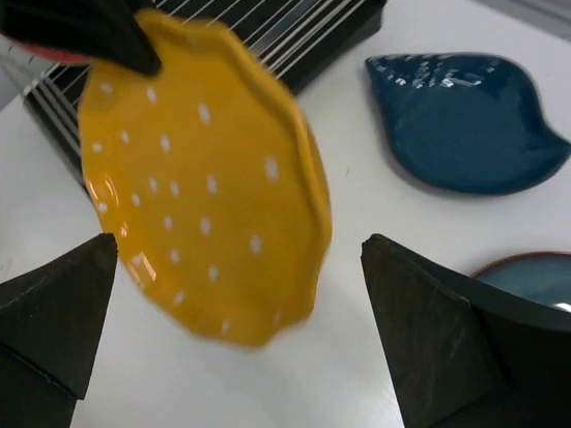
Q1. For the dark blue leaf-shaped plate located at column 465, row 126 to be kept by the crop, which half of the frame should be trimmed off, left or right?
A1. Left

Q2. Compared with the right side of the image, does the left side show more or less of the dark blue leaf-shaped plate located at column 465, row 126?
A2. Less

